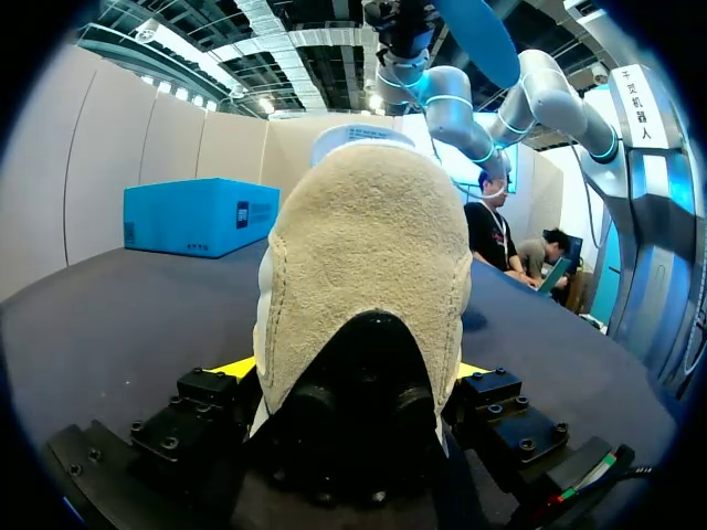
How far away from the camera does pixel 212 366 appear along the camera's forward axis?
125 millimetres

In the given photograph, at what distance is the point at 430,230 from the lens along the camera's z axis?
0.239 ft

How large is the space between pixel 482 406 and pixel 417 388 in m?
0.030

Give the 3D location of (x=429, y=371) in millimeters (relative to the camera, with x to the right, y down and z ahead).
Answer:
(25, 33, 67)

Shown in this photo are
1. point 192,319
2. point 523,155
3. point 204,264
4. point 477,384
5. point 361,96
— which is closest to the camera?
point 477,384

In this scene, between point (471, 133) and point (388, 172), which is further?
point (471, 133)

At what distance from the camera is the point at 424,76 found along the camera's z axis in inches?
12.83

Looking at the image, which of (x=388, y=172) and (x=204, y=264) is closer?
(x=388, y=172)

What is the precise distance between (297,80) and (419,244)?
5.619 meters

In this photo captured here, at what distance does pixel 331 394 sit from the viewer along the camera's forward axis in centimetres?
6.2

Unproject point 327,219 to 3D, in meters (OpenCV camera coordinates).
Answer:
(-0.007, -0.016, 0.072)

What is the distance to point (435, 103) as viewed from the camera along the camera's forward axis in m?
0.356

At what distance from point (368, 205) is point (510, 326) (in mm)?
257

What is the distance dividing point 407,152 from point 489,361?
178mm

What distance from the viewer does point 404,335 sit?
0.065 metres

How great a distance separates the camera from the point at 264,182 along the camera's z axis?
2530 millimetres

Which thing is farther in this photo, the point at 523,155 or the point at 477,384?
the point at 523,155

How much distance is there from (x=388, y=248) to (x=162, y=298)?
9.89 inches

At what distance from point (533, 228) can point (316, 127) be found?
2.588 m

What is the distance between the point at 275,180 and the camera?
248.5 cm

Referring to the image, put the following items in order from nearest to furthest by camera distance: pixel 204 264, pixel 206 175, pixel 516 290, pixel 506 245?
1. pixel 204 264
2. pixel 516 290
3. pixel 506 245
4. pixel 206 175

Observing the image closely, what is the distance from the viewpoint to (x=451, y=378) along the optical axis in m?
0.072

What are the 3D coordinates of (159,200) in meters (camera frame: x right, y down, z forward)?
(-0.371, -0.136, 0.324)
